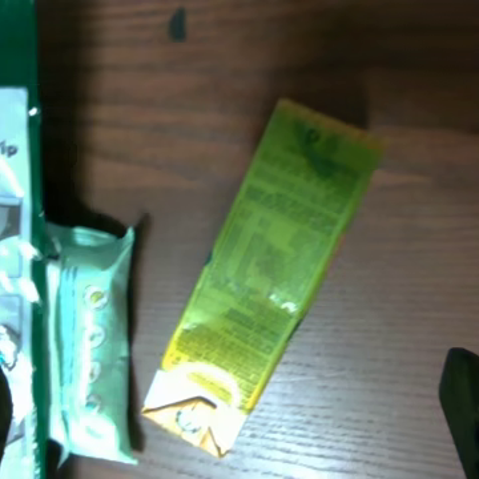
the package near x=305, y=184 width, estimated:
0.040m.
